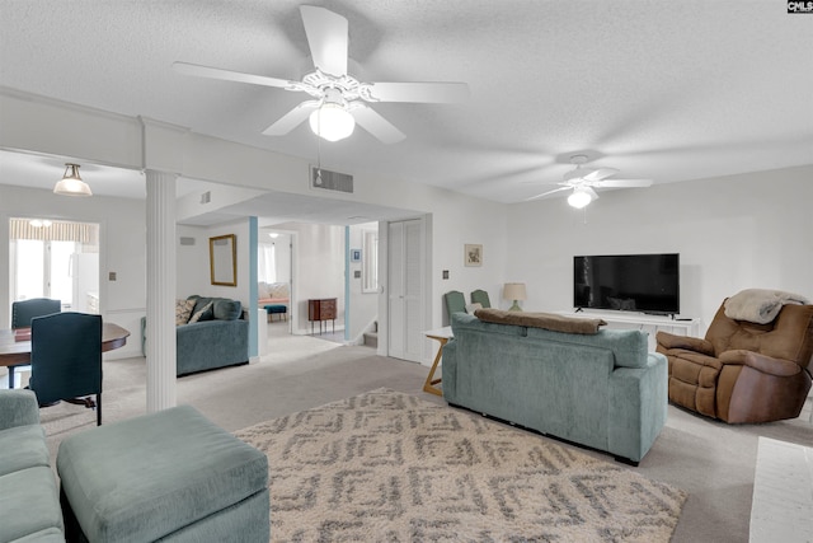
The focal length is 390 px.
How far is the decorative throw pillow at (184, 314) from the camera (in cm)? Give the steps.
Edge pixels: (185, 299), (185, 324)
Real span ≈ 36.3 cm
Span in the image = 324 - 299 = 25 px
Distance from the camera = focal length · real span / span in the image = 390 · 36.3 / 25 = 566.3 cm
